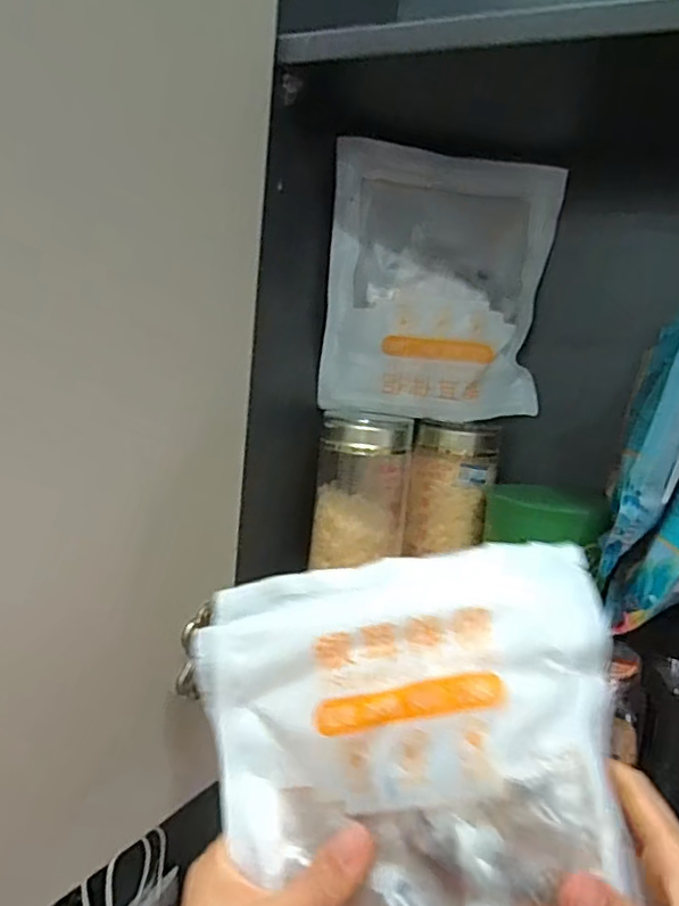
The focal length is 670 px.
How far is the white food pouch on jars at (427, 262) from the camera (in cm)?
52.7
